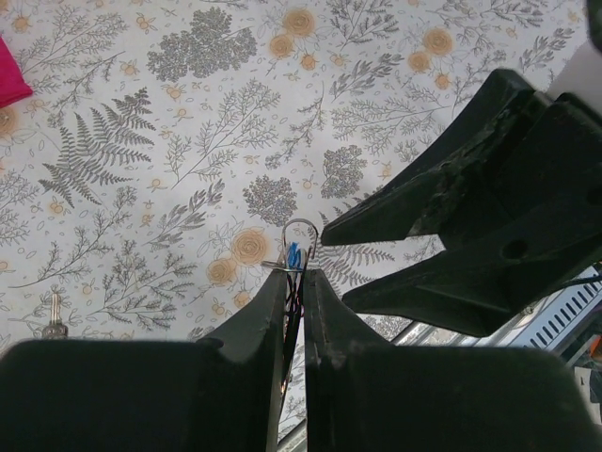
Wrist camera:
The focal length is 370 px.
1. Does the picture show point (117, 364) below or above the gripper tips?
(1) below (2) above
1
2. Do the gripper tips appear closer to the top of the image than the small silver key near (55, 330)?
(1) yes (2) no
1
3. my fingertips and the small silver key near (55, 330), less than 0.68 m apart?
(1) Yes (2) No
1
